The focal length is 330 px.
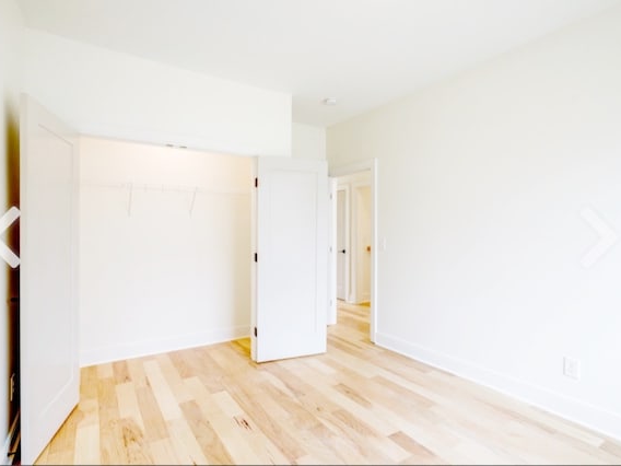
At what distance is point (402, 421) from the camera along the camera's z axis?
7.21 feet

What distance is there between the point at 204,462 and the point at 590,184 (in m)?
2.93

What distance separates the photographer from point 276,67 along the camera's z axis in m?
2.84

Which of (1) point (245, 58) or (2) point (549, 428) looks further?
(1) point (245, 58)

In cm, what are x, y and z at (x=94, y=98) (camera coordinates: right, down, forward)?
(-166, -103, 246)

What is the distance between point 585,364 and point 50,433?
3.42 metres

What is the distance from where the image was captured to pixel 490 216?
2.78 metres

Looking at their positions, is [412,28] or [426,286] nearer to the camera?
[412,28]

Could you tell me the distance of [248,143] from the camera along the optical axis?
10.5 ft

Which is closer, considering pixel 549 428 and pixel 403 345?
pixel 549 428

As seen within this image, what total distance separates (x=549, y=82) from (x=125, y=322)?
4.16 m

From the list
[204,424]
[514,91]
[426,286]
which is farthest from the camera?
[426,286]

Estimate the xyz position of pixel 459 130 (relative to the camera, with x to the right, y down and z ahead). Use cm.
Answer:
(134, -93, 300)

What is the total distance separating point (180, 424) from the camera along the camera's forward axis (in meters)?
2.10

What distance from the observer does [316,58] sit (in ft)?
8.88

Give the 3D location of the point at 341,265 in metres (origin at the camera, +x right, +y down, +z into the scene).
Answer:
(0.56, 0.59, 6.04)

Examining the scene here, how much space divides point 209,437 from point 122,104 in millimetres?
2517

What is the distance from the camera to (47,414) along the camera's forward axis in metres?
1.86

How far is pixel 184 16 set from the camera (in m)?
2.16

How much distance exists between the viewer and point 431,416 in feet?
7.47

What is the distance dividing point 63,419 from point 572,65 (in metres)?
4.16

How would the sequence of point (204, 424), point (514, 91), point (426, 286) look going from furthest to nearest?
point (426, 286) → point (514, 91) → point (204, 424)

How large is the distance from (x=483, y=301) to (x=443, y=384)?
0.78m
